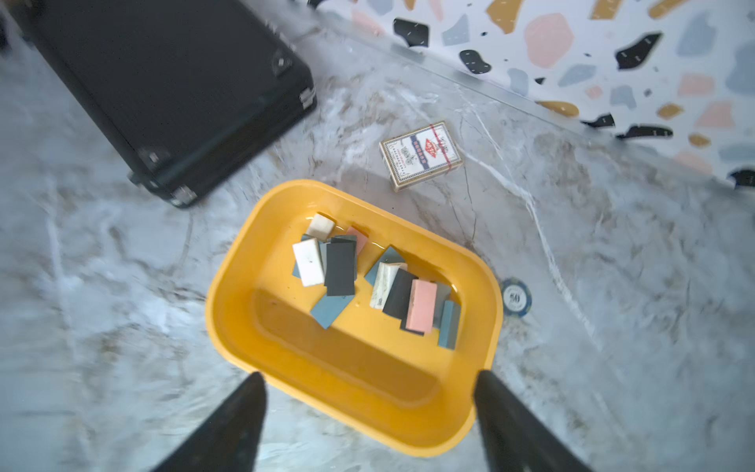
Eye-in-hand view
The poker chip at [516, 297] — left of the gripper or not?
No.

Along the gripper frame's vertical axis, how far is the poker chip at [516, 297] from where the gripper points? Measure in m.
Down: 0.104 m.

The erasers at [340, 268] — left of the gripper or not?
Yes.

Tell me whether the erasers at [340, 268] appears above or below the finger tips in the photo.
Above.

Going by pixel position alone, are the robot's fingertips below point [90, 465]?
No.

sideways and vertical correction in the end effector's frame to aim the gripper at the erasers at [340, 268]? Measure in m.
Left: 0.032 m, down: 0.051 m.

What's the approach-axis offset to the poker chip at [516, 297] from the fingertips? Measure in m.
Approx. 0.176 m.

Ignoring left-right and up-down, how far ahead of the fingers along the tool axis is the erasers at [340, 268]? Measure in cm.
Approx. 15.0 cm.

